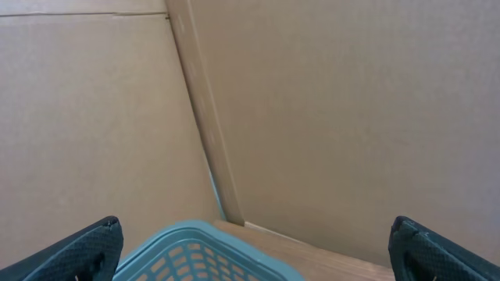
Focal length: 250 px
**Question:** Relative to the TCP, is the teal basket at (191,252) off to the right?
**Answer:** no

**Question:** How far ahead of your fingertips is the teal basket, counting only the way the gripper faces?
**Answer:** 10.5 inches

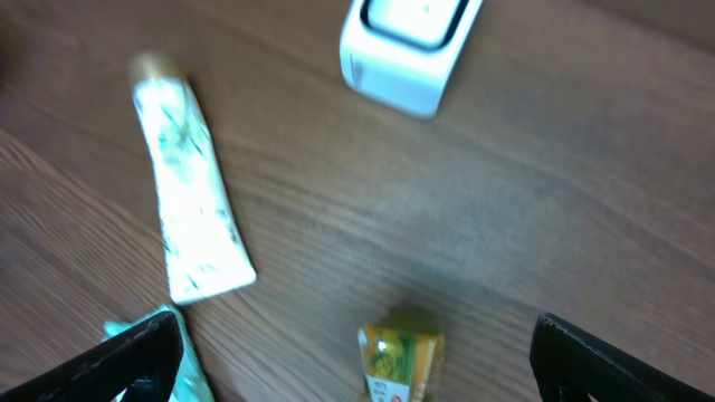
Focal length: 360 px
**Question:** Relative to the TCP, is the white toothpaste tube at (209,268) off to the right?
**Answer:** no

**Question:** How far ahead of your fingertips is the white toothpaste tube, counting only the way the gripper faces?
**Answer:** 7.1 inches

